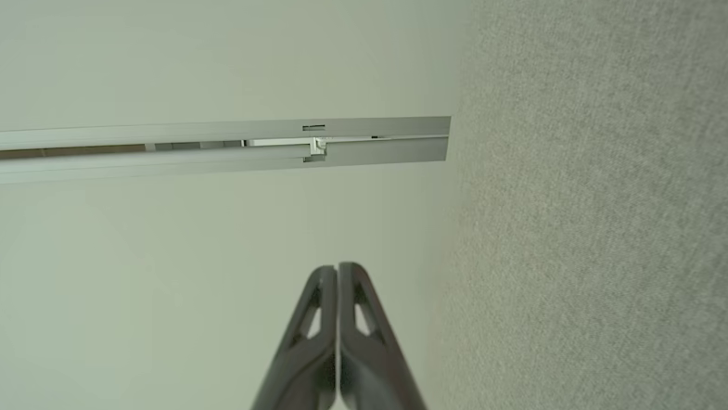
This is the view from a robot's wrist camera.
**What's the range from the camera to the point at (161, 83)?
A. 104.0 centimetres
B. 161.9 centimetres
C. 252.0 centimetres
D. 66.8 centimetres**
D

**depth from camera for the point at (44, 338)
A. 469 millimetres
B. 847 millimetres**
B

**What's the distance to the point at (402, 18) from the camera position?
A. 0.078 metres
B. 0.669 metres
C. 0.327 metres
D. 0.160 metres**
B

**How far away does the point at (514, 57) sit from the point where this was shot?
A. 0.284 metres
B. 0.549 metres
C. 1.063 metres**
A

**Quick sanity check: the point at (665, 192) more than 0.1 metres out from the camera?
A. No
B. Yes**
B

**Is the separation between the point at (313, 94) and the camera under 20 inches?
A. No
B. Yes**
A

